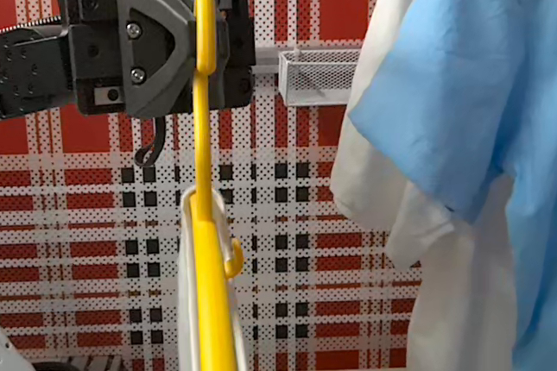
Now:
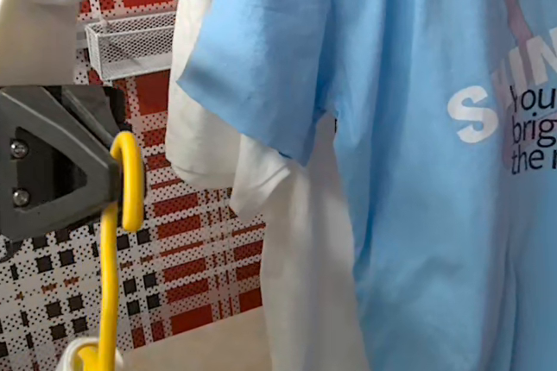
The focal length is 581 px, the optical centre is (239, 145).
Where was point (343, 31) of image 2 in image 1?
[535, 87]
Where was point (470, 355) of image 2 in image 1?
out of view
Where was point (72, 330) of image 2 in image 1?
hidden
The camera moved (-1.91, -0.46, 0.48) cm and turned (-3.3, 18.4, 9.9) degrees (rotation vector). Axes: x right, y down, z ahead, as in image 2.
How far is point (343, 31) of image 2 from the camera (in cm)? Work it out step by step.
Same point in image 1: (535, 87)
Lens distortion: small, but non-square pixels can throw off triangulation
Estimated depth ~ 39.8 cm
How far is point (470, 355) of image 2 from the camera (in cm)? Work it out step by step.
Same point in image 1: out of view, so can't triangulate
Estimated depth ~ 40.1 cm
